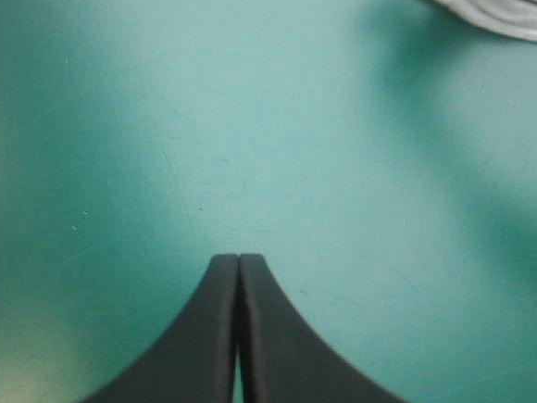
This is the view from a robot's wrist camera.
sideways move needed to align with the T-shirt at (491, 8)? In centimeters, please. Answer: 22.6 centimeters right or so.
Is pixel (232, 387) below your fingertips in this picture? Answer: Yes.
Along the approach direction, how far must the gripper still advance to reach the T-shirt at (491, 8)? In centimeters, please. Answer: 32.9 centimeters more.
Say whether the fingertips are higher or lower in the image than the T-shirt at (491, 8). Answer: In the image, the fingertips appear lower than the T-shirt at (491, 8).
